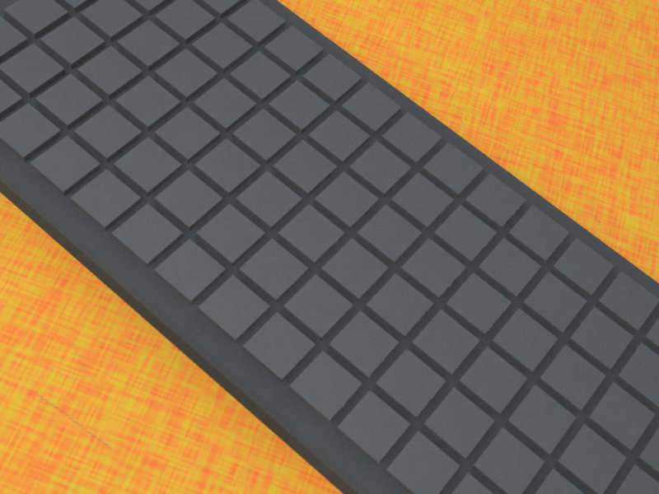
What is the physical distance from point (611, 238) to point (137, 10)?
199 mm

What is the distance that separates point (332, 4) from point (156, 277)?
153 mm

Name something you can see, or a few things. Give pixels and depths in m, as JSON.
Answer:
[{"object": "keyboard", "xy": [330, 249], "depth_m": 0.303}]

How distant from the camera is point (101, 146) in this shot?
0.31 m

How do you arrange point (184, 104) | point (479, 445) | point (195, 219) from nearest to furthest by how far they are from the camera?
point (479, 445), point (195, 219), point (184, 104)

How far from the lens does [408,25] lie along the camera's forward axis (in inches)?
14.91

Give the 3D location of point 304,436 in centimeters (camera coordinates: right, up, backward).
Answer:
(-0.8, -5.7, -27.0)

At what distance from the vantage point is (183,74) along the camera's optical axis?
1.070 feet

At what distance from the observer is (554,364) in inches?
11.48

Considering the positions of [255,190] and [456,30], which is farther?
[456,30]

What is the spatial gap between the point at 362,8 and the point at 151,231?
14.7 cm

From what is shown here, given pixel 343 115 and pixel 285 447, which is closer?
pixel 285 447

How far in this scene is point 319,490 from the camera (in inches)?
10.90

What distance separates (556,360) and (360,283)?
0.07 m

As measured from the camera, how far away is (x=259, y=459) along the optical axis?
0.914 ft

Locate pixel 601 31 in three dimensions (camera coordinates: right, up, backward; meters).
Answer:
(0.119, 0.094, -0.395)

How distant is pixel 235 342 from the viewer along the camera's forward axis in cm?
28.0

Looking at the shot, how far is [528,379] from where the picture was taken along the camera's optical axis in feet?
0.95
